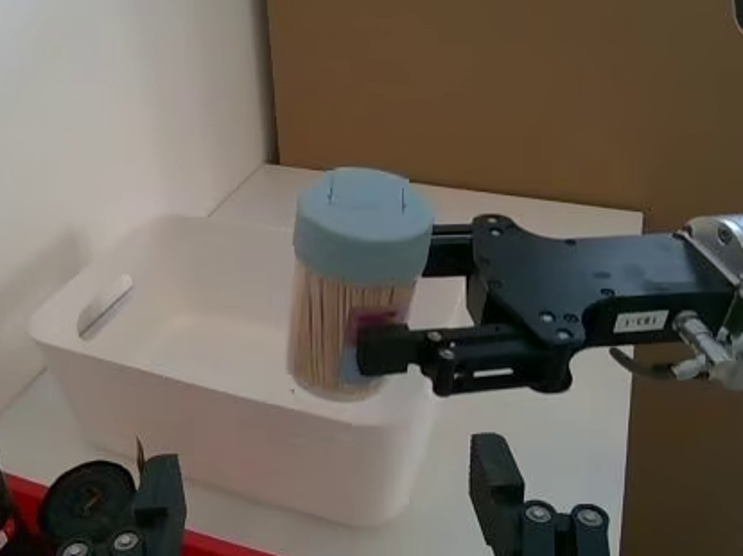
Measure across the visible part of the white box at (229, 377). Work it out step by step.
Actual span ≈ 21.6 cm
Opposite edges: (197, 478), (278, 229)
Apparent span = √((278 - 197)² + (478 - 229)²) = 262 px
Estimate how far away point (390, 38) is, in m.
0.833
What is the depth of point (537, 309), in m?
0.259
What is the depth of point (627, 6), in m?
0.718
